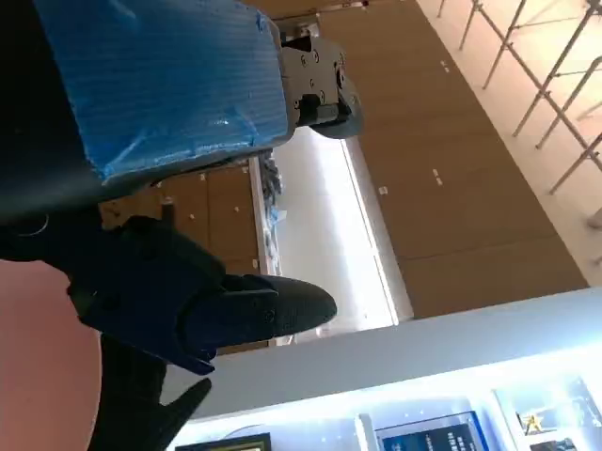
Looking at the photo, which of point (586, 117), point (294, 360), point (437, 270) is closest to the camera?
point (294, 360)

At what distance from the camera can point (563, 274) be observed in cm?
180.7

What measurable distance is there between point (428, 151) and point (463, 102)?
0.48 metres

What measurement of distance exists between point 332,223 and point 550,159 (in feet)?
5.40

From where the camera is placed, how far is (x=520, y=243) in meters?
1.89

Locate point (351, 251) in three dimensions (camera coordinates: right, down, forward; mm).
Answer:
(284, 129, 2037)

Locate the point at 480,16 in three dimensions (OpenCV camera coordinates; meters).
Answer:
(1.490, -1.750, 3.017)

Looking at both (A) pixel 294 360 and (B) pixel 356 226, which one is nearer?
(A) pixel 294 360

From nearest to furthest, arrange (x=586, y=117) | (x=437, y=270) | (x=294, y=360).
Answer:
(x=294, y=360), (x=437, y=270), (x=586, y=117)

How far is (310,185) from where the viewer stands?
7.196 feet

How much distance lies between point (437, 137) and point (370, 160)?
17.82 inches

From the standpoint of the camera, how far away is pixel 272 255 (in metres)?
1.95

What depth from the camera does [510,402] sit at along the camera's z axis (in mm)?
1052

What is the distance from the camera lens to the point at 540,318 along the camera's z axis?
1.05 meters

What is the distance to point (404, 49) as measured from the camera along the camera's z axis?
2.56m

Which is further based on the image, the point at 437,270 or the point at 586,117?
the point at 586,117

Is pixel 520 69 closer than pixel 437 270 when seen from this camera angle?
No

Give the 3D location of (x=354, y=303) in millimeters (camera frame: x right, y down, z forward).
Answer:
(283, 392, 1923)

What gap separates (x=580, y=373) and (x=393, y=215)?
110.0cm

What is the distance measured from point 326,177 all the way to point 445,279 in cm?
88.3

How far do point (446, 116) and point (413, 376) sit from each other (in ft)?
5.93

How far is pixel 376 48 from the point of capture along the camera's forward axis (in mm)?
2564

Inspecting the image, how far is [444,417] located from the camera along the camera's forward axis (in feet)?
3.53
